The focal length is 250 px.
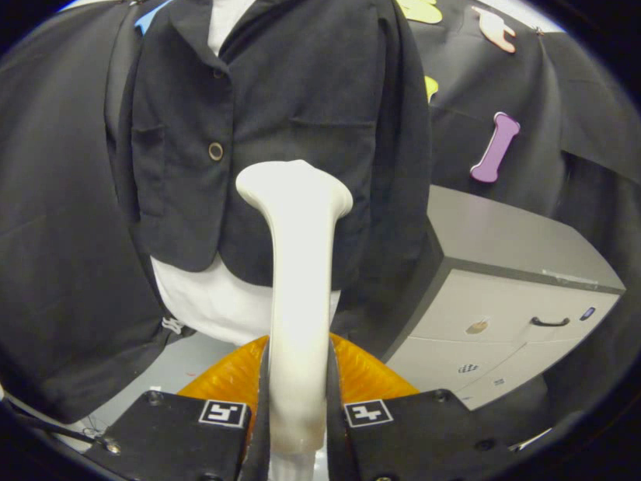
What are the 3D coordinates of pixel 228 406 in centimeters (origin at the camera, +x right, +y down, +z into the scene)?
(-3.1, 6.7, 6.4)

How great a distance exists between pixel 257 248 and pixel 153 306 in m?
1.230

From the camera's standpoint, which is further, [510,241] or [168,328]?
[168,328]

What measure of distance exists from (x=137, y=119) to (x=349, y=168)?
35.3 cm

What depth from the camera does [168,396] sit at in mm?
59

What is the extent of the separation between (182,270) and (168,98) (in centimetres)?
32.2

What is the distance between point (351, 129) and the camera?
247 millimetres

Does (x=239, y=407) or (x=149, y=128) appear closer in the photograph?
(x=239, y=407)

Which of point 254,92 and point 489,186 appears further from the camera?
point 489,186

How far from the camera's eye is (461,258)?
25.8cm

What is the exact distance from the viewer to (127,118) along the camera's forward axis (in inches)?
11.26

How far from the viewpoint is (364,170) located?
0.270 m

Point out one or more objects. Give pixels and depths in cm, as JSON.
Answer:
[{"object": "white garment steamer", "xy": [295, 265], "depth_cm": 13.9}, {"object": "black jacket", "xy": [295, 102], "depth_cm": 23.3}, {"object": "button", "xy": [216, 151], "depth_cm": 26.2}, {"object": "white shirt", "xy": [214, 304], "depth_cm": 40.2}]

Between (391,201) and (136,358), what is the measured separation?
1.533 meters

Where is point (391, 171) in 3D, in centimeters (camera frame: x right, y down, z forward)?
(9.4, -10.2, 30.6)

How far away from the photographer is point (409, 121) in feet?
0.850

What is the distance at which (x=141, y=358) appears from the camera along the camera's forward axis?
980 millimetres

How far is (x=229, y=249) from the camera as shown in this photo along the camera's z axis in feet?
1.078
